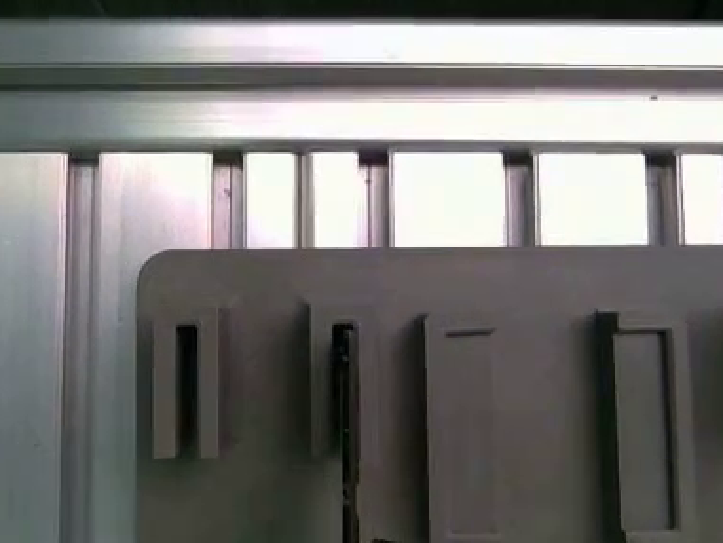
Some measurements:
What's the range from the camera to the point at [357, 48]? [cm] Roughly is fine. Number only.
20

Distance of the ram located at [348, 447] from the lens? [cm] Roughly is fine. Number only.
16

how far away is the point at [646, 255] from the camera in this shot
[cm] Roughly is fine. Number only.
20

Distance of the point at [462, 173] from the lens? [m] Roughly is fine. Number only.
0.21

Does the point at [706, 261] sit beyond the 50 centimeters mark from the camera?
no

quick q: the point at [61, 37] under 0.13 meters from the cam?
no

